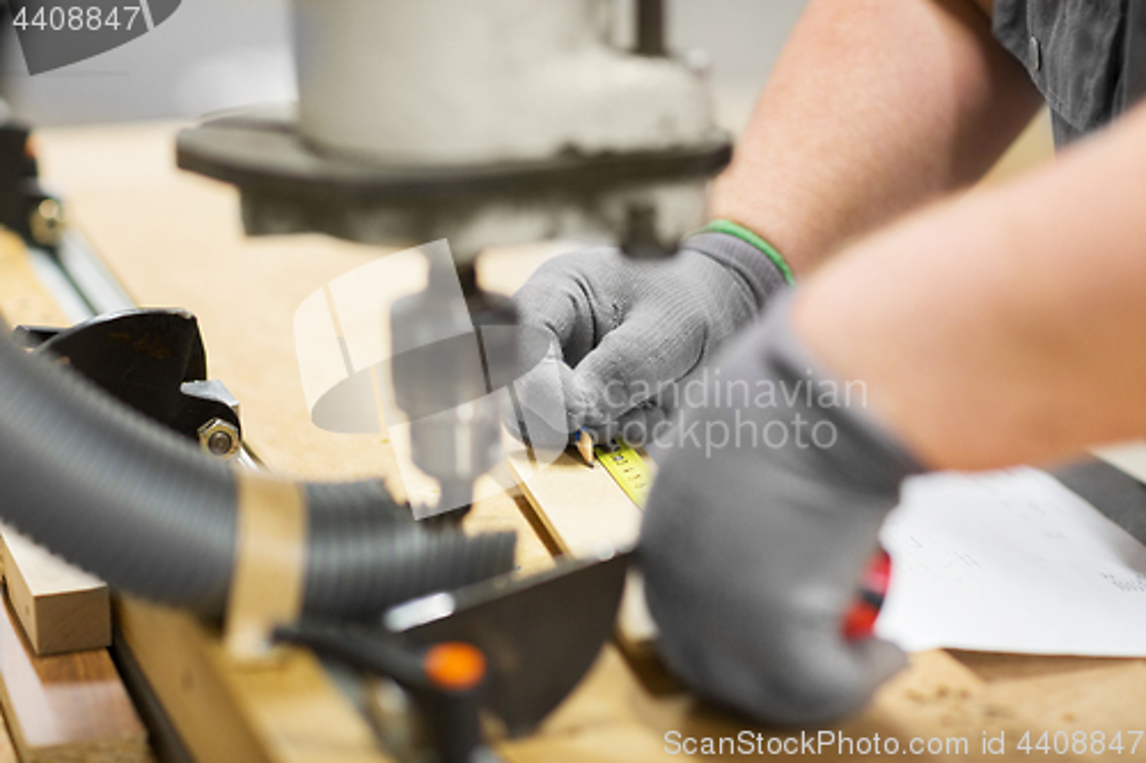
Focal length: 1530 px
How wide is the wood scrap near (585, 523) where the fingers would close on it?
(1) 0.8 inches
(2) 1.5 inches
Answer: (2) 1.5 inches
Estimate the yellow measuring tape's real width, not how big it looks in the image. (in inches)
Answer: 0.6 inches
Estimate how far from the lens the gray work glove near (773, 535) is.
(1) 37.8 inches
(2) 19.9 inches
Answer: (2) 19.9 inches
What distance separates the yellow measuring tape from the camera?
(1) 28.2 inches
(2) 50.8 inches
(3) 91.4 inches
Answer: (1) 28.2 inches
